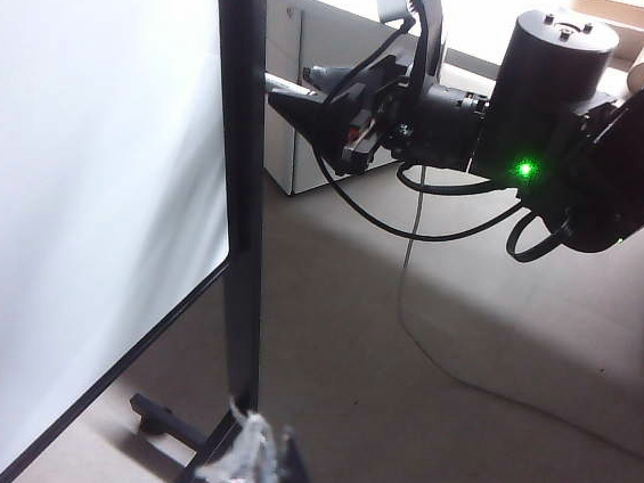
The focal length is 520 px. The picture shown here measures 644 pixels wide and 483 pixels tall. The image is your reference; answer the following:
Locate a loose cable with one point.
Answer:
(401, 313)

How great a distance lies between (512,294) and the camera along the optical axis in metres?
1.46

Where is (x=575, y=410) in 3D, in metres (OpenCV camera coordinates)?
(0.591, 0.396, 1.214)

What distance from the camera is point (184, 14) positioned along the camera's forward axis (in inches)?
13.24

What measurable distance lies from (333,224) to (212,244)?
111.5cm

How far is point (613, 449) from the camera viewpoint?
1.15 meters

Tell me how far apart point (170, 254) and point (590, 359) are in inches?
48.62

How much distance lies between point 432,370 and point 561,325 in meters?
0.41

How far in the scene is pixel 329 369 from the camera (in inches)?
48.72

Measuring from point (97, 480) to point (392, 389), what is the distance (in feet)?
2.13

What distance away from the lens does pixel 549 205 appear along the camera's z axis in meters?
0.34

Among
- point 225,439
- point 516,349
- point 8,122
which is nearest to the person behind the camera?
point 8,122

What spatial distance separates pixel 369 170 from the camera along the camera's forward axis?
181.0cm

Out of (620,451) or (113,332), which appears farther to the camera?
(620,451)

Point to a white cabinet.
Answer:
[309, 169]

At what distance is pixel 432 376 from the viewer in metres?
1.25

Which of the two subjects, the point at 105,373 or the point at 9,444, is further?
the point at 105,373

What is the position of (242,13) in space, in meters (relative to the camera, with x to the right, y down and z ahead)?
(-0.056, -0.161, 0.367)

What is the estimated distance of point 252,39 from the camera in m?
0.38
